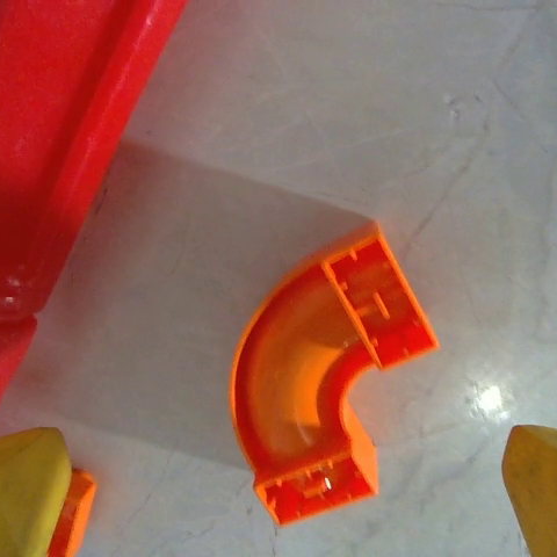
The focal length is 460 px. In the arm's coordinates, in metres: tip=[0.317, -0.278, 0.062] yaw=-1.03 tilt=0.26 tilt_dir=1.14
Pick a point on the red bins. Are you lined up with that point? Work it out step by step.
Red bins: at (33, 151)
Spot straight below the gripper: (300, 384)
Error right in the picture ≈ -0.045 m
Error up in the picture ≈ 0.060 m
Picture right, in the arm's axes = (cos(yaw), sin(yaw)) = (cos(-1.03), sin(-1.03)) = (0.515, -0.857)
Picture up, in the arm's axes = (-sin(yaw), cos(yaw)) = (0.857, 0.515)
Move = error right * picture right + error up * picture up = -0.045 * (0.515, -0.857) + 0.060 * (0.857, 0.515) = (0.028, 0.069) m
New position = tip + move = (0.317, -0.278) + (0.028, 0.069) = (0.345, -0.209) m
Distance to move = sqrt(0.028^2 + 0.069^2) = 0.074 m
Lined up (within 0.02 m)? 0.074 >= 0.02, so no
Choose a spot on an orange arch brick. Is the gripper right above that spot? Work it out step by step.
Orange arch brick: at (276, 383)
Spot straight below the gripper: (300, 384)
Error right in the picture ≈ -0.006 m
Error up in the picture ≈ -0.001 m
Picture right, in the arm's axes = (cos(yaw), sin(yaw)) = (cos(-1.03), sin(-1.03)) = (0.515, -0.857)
Picture up, in the arm's axes = (-sin(yaw), cos(yaw)) = (0.857, 0.515)
Move = error right * picture right + error up * picture up = -0.006 * (0.515, -0.857) + (-0.001) * (0.857, 0.515) = (-0.004, 0.005) m
New position = tip + move = (0.317, -0.278) + (-0.004, 0.005) = (0.313, -0.273) m
Distance to move = sqrt((-0.004)^2 + 0.005^2) = 0.006 m
Lined up (within 0.02 m)? 0.006 < 0.02, so yes
